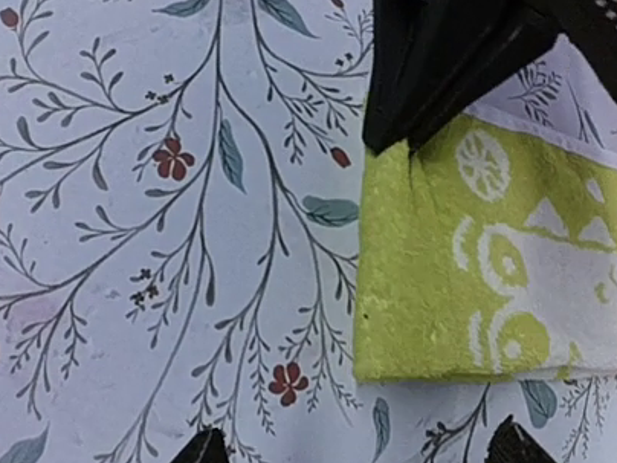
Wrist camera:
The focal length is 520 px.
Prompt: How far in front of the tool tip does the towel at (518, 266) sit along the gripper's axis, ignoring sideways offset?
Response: 4.3 inches

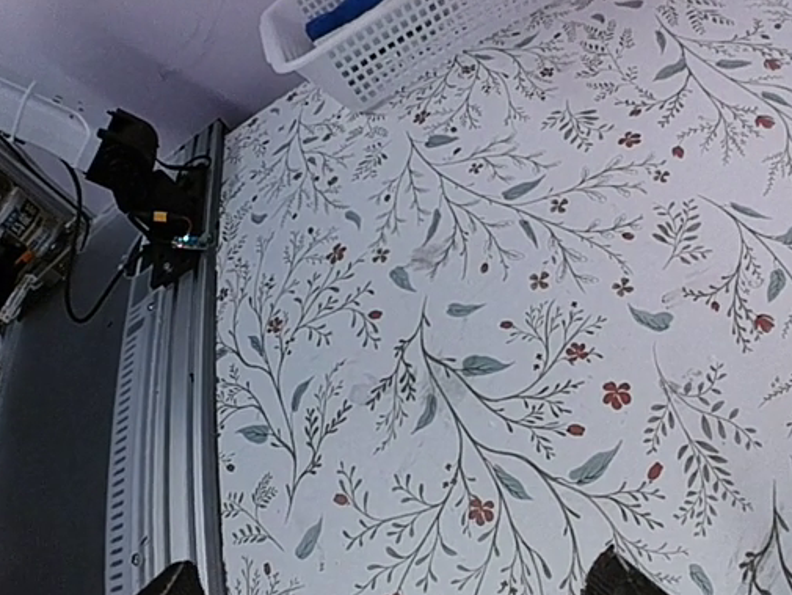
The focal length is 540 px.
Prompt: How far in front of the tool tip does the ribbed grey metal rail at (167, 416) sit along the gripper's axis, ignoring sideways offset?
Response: 11.7 inches

